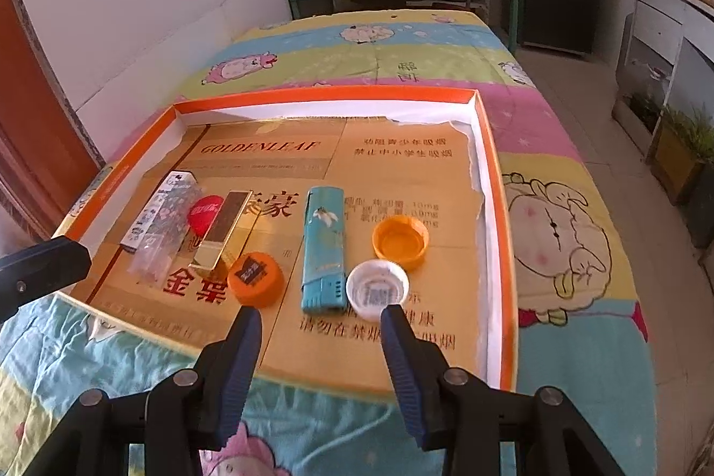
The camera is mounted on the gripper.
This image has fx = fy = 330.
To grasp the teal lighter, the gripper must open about 2.1 cm.
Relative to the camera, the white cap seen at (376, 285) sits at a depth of 16.1 cm.
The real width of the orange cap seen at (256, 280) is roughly 2.9 cm.
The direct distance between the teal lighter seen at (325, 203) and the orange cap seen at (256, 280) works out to 6.2 cm.
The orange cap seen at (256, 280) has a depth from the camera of 17.0 cm.
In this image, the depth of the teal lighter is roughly 19.6 cm.
